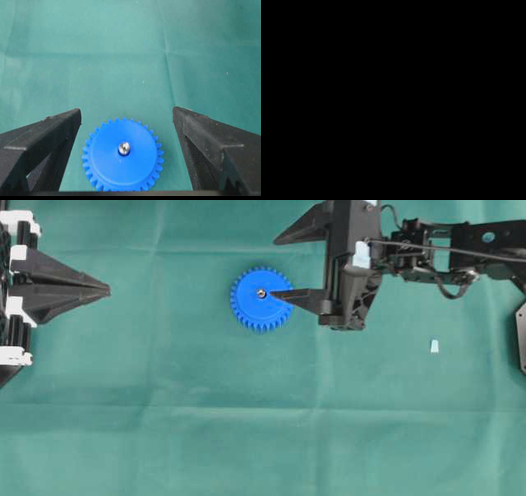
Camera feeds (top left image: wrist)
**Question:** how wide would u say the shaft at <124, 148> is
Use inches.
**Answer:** 0.4 in.

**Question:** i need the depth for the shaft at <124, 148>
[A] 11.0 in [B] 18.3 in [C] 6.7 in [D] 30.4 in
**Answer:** [A]

